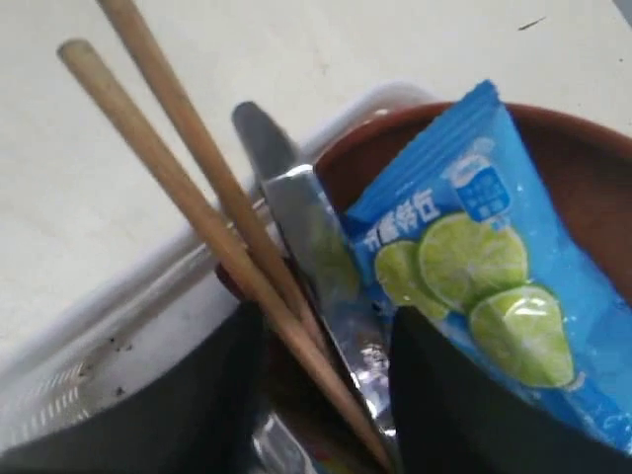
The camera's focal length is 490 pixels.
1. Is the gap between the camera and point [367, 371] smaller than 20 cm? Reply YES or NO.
YES.
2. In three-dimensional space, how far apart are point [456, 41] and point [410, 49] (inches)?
Roughly 1.2 in in a straight line.
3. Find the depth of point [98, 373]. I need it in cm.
Maybe 18.4 cm.
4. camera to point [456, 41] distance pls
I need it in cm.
About 26.5 cm from the camera.
